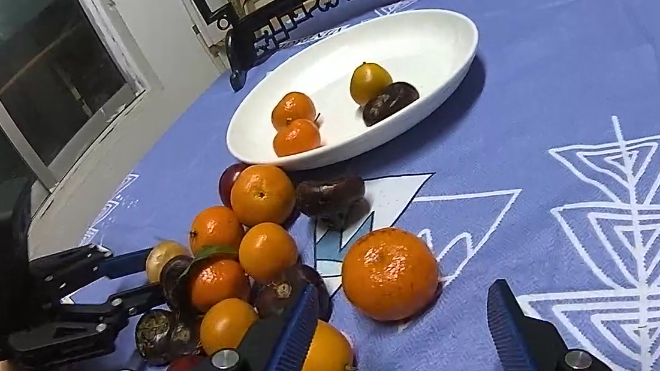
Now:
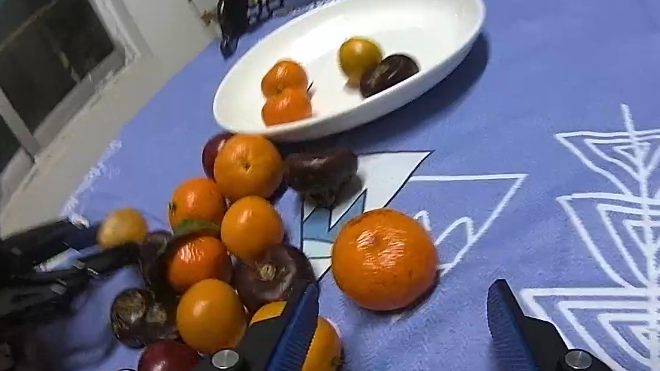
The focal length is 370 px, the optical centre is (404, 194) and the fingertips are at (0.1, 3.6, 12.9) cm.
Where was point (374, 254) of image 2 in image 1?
[379, 269]
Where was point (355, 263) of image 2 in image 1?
[362, 278]
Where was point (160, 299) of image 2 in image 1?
[184, 320]
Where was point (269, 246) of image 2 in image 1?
[284, 267]
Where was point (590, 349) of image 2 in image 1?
[587, 348]
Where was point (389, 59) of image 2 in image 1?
[391, 87]
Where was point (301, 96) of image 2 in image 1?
[310, 126]
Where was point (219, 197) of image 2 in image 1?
[237, 224]
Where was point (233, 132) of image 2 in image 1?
[247, 163]
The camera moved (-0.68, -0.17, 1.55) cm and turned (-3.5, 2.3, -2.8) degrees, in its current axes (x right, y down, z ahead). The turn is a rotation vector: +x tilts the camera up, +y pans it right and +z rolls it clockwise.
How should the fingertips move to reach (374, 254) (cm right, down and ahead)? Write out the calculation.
Match in image 1: (379, 269)
Lens distortion: small
Without the rotation = (379, 269) rotated by (3.5, -2.3, 2.8) degrees = (361, 244)
Shift in x = 361 - 374 = -13 px
Pixels from centre = 361 - 404 = -43 px
Depth = (focal length * move right - pixels from centre * move ahead) / shift = (370 * (-0.68) - (-43) * 1.55) / (-13) = (-251.6 - (-66.65)) / (-13) = -184.95 / (-13) = 14.2 cm
Right of the camera = (x - centre x) * depth / focal length = (374 - 404) * 14.2 / 370 = -1.2 cm
Down from the camera = (y - centre y) * depth / focal length = (254 - 194) * 14.2 / 370 = 2.3 cm
From the fingertips = (right, down, depth) - fingertips = (-1.2, 2.3, 14.2) - (0.1, 3.6, 12.9) = (-1.3, -1.3, 1.3) cm
If I closed now, would that point be between the fingertips? no
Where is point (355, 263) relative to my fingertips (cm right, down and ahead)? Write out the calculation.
Match in image 1: (362, 278)
Lens distortion: small
Without the rotation = (362, 278) rotated by (3.5, -2.3, 2.8) degrees = (344, 252)
Shift in x = 344 - 355 = -11 px
Pixels from centre = 344 - 404 = -60 px
Depth = (focal length * move right - pixels from centre * move ahead) / shift = (370 * (-0.68) - (-60) * 1.55) / (-11) = (-251.6 - (-93)) / (-11) = -158.6 / (-11) = 14.4 cm
Right of the camera = (x - centre x) * depth / focal length = (355 - 404) * 14.4 / 370 = -1.9 cm
Down from the camera = (y - centre y) * depth / focal length = (263 - 194) * 14.4 / 370 = 2.7 cm
From the fingertips = (right, down, depth) - fingertips = (-1.9, 2.7, 14.4) - (0.1, 3.6, 12.9) = (-2.0, -0.9, 1.5) cm
If I closed now, would that point be between the fingertips? no
